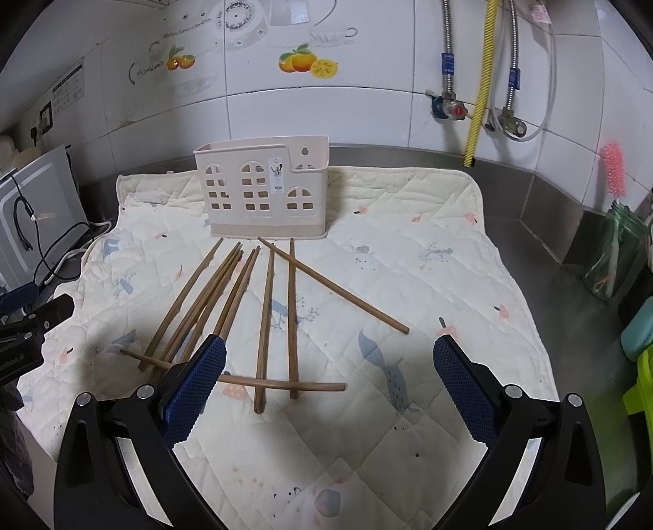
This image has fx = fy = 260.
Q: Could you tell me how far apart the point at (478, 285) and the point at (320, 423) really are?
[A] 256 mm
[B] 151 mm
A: [A] 256 mm
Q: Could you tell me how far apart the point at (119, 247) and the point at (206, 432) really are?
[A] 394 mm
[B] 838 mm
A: [A] 394 mm
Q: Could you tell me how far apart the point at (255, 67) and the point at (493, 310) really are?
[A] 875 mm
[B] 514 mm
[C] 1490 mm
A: [B] 514 mm
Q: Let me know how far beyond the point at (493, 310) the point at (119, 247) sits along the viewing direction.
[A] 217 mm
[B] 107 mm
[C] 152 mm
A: [B] 107 mm
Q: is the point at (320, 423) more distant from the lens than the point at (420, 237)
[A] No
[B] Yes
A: [A] No
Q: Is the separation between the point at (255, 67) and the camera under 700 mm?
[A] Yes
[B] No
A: [A] Yes
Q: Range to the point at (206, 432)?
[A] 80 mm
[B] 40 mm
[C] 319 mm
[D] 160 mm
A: [D] 160 mm
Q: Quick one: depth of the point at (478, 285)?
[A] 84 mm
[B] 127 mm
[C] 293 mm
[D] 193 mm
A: [C] 293 mm
